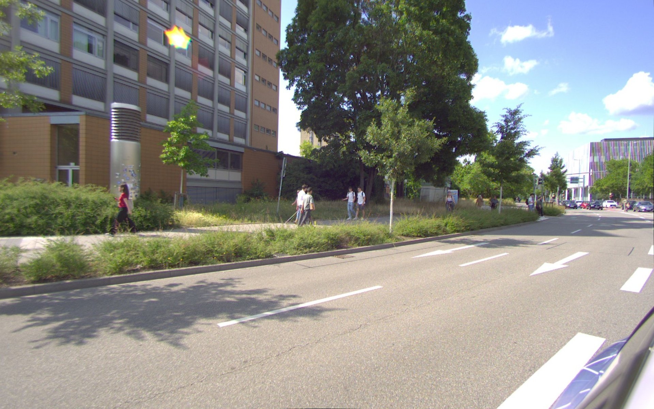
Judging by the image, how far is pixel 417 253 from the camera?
9.61 metres

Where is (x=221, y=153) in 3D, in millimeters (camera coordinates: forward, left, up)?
(28870, 8667, 3871)

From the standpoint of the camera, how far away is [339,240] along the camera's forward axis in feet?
33.6

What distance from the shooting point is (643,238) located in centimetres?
1335

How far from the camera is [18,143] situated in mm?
18618

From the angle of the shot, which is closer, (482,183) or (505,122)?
(505,122)

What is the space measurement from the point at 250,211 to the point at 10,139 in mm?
14192

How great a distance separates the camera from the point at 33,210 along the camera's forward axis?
33.5 feet

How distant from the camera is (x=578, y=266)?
7840 millimetres

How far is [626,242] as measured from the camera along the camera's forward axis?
40.4 ft

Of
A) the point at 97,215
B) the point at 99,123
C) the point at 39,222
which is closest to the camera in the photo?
the point at 39,222

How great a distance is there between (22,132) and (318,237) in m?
19.3

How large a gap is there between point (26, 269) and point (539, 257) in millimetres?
11052

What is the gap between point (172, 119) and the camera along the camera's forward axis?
15.6 m

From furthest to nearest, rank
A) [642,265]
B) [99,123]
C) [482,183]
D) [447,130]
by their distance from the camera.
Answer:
[482,183], [447,130], [99,123], [642,265]

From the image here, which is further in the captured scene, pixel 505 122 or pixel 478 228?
pixel 505 122

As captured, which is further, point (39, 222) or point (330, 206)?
point (330, 206)

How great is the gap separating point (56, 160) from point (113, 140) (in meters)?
9.43

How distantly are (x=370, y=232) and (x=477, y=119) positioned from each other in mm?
16841

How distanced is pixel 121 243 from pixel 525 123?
21.1 m

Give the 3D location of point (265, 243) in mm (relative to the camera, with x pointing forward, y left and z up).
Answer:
(9533, 1620, -1164)

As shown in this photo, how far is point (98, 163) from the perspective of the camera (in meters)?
17.8

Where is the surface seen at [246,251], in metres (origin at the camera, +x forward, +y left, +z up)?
(8.26, 1.85, -1.18)
